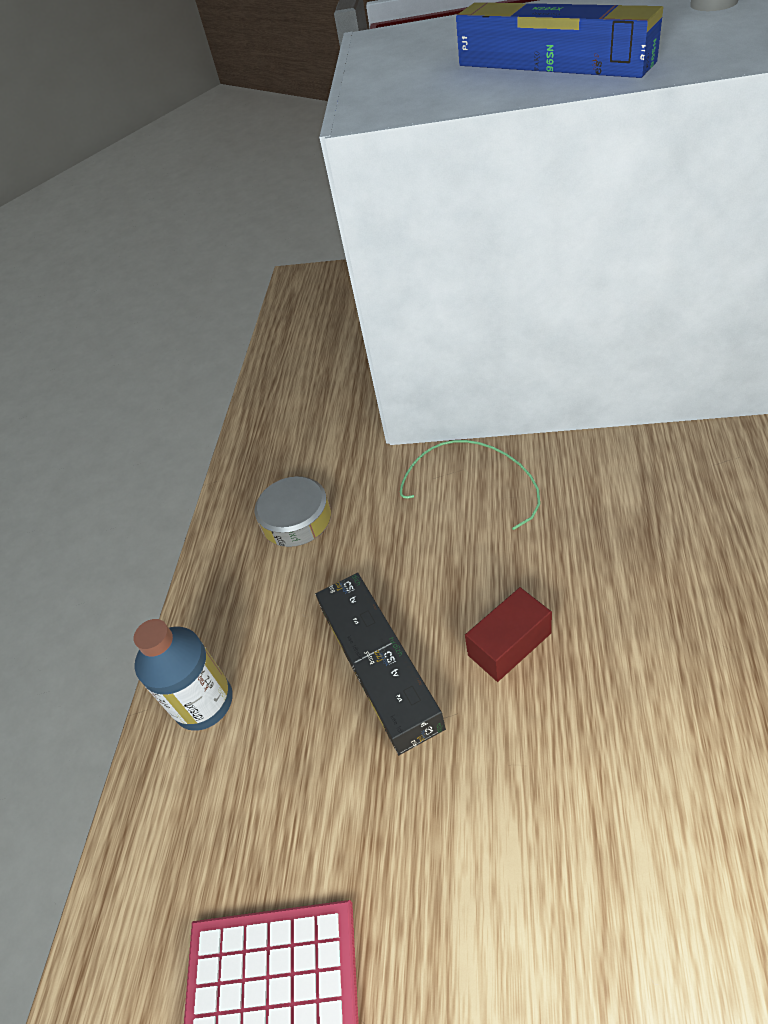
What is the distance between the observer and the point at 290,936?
563 mm

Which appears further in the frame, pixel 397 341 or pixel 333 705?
pixel 397 341

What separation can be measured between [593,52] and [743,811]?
25.33 inches

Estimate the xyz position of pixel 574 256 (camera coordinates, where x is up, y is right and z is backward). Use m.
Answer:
(0.250, 0.187, -0.711)

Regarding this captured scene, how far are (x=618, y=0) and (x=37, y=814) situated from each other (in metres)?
1.69

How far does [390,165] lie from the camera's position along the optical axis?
2.137 ft

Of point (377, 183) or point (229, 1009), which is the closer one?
point (229, 1009)

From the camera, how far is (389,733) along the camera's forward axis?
63.4cm

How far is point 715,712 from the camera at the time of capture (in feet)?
2.09

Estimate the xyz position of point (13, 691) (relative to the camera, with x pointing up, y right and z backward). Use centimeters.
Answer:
(-42.5, -87.7, -172.0)

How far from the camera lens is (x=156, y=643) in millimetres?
621

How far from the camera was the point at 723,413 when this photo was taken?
856 mm

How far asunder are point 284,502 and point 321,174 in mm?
2835

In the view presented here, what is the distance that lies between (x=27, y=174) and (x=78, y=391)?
1.86 meters

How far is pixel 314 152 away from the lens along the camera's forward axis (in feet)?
11.16

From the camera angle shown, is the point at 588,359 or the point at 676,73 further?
the point at 588,359

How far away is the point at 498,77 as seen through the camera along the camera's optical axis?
0.66 m
